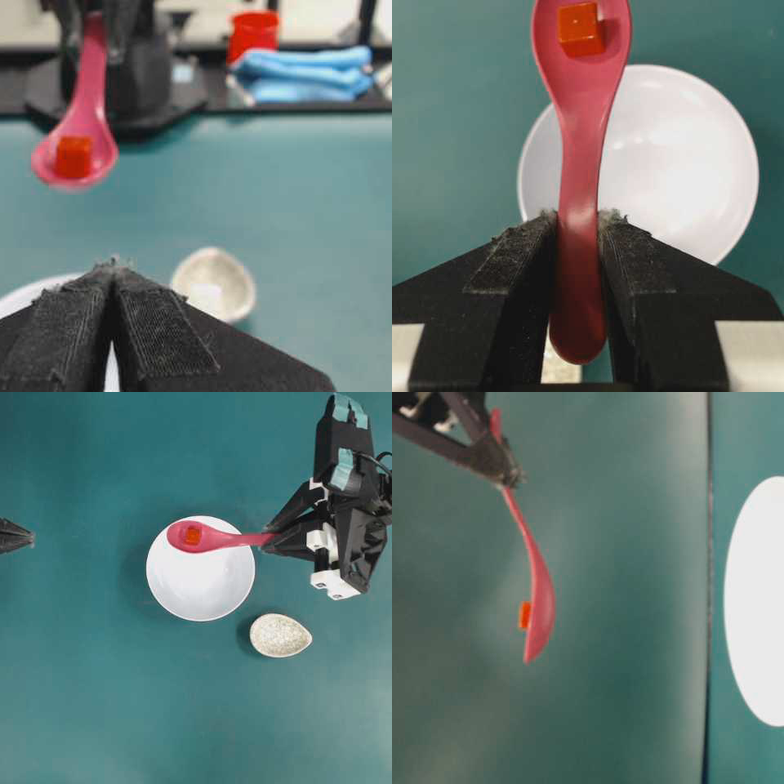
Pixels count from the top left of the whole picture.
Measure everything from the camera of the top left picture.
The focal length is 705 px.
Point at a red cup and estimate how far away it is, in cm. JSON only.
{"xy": [253, 33], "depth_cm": 87.3}
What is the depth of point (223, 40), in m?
0.947
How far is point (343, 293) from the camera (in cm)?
55.7
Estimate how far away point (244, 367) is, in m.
0.069
